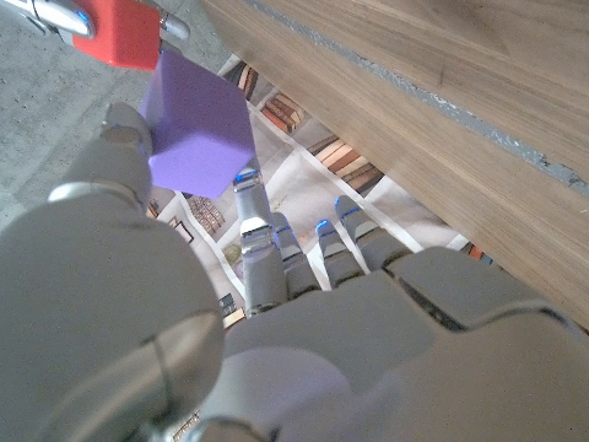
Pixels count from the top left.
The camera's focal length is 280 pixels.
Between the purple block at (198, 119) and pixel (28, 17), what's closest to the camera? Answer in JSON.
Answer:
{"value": "purple block at (198, 119)"}
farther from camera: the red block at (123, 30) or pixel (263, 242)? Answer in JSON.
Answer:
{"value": "red block at (123, 30)"}
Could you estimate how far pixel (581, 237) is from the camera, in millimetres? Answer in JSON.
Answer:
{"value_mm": 262}
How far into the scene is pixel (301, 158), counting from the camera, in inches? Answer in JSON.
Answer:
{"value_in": 26}
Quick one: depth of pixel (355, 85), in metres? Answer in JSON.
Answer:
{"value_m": 0.41}
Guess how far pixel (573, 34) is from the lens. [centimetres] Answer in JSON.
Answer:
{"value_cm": 16}
